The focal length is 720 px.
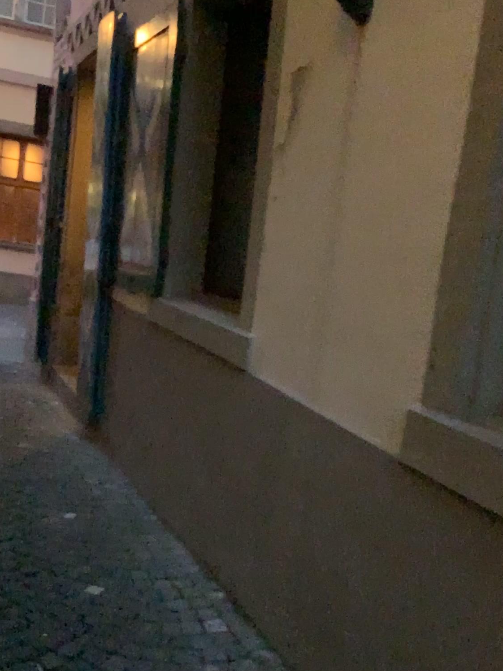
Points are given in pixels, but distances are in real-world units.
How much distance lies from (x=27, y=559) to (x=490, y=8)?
264 cm

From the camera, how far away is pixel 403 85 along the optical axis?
2.05 m

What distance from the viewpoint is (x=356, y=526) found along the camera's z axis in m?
2.10

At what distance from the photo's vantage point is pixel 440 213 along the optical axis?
1.86m

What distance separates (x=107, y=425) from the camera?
15.5 ft

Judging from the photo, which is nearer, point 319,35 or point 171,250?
point 319,35

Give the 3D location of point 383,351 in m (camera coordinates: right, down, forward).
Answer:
(0.38, 0.05, 2.07)

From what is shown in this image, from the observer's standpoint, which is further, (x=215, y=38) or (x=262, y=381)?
(x=215, y=38)

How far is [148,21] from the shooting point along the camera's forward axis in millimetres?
4387

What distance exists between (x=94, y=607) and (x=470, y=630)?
1538 mm

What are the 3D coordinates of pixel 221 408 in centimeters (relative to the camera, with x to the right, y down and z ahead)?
(-13, 31, 305)

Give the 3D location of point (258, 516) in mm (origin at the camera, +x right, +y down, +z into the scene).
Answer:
(28, 674, 2662)

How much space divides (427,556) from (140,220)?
2.94 m

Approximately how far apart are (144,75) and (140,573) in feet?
9.55

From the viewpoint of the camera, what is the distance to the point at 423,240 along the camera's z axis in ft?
6.36

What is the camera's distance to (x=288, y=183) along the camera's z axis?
2.66m

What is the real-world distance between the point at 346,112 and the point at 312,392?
0.92 m

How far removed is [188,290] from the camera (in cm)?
380

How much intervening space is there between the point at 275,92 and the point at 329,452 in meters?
1.38

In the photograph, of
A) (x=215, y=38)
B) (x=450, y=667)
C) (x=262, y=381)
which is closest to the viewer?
(x=450, y=667)

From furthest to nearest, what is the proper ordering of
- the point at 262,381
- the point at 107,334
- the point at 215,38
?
1. the point at 107,334
2. the point at 215,38
3. the point at 262,381

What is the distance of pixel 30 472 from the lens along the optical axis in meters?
4.10

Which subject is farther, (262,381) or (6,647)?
(262,381)
